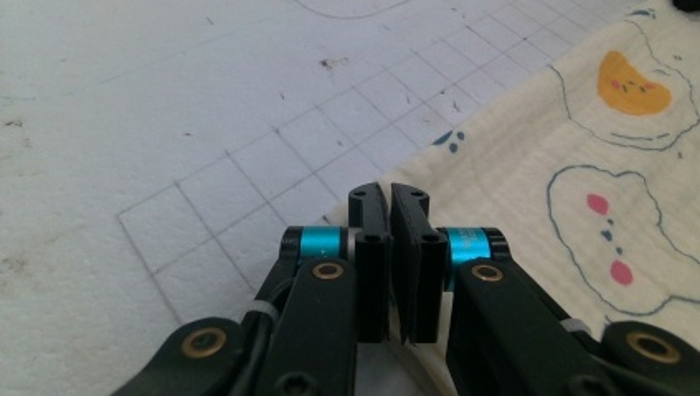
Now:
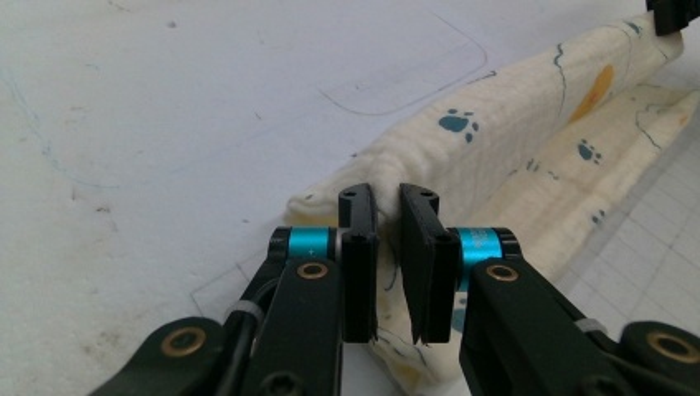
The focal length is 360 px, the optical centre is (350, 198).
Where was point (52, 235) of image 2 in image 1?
out of view
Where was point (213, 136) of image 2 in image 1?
[154, 42]
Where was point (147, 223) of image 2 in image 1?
[68, 138]
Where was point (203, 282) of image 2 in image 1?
[133, 202]
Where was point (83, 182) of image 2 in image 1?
out of view
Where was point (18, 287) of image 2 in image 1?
out of view
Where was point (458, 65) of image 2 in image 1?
out of view
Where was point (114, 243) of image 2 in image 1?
[26, 160]
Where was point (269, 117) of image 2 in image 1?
[223, 22]
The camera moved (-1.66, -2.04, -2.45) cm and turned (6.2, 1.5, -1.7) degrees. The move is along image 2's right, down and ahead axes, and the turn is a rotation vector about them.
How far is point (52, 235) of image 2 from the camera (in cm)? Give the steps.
Same point in image 1: out of view, so can't triangulate
Depth by eye ≈ 13.6 cm
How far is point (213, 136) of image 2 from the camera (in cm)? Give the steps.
Same point in image 1: (154, 42)
Lens distortion: small
Corrected for the turn = (154, 42) rotated by (-6.2, -1.5, 1.7) degrees = (154, 79)
Shift in x = 154 - 213 = -59 px
Pixels from centre = 154 - 350 = -196 px
Depth = (focal length × move right - pixels from centre × move ahead) / shift = (360 × (-1.66) - (-196) × (-2.45)) / (-59) = (-597.6 - 480.2) / (-59) = -1077.8 / (-59) = 18.3 cm
